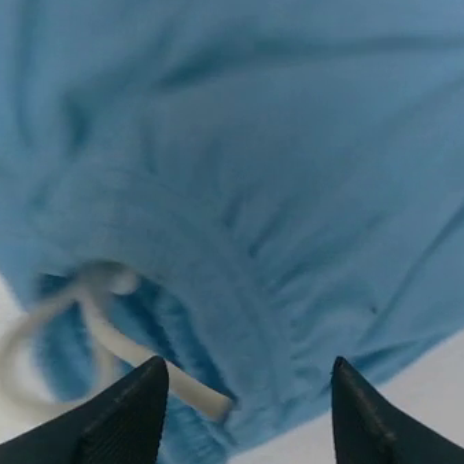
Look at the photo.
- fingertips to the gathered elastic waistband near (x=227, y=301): 0.11 metres
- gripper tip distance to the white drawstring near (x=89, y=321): 0.12 metres
